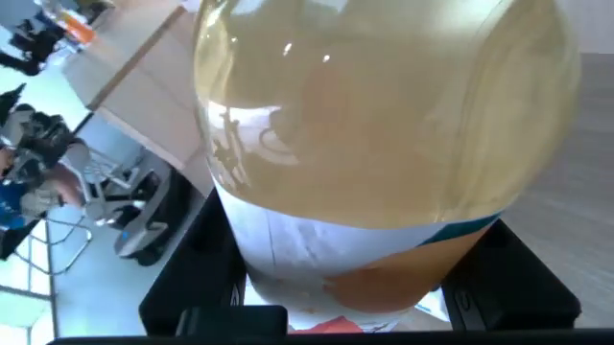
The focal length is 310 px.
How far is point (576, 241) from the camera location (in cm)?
31.8

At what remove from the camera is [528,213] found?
355 mm

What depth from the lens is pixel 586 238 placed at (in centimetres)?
31.5

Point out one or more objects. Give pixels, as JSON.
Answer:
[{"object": "yellow-drink bottle", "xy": [385, 125]}]

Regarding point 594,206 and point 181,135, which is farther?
point 181,135

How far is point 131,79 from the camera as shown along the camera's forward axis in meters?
0.712

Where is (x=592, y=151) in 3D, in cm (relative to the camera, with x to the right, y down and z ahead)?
(33.1, -2.1, 35.5)

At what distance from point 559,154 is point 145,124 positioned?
2.642 ft

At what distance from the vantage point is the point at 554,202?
0.348 m

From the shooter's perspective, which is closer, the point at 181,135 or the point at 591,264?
the point at 591,264

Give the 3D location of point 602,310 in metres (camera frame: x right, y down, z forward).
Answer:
(0.270, 0.128, 0.282)

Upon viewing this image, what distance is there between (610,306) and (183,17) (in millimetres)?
866

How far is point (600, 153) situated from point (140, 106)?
83.8cm

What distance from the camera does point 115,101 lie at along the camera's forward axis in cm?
70.8

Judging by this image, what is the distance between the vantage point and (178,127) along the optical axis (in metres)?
0.813

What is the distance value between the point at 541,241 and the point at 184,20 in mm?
798

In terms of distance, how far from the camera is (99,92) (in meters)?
0.684
